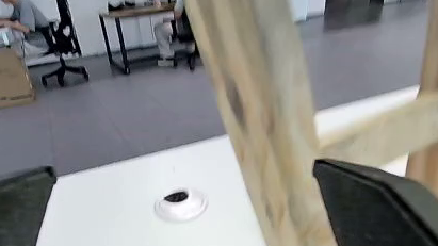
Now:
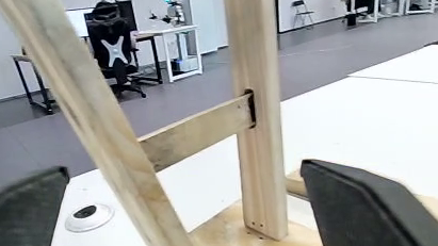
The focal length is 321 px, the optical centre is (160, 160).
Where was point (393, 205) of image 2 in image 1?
on the gripper
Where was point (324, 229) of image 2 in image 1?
on the gripper
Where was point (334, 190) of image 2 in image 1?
on the gripper
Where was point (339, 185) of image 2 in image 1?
on the gripper
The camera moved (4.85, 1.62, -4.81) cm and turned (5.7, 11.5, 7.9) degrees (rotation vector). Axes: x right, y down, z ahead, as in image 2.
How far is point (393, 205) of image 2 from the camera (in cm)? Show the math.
In image 1: it moves with the camera, so can't triangulate
Depth by eye ≈ 6.2 cm
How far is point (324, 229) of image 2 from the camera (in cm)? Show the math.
In image 1: it moves with the camera, so can't triangulate
Depth by eye ≈ 8.5 cm
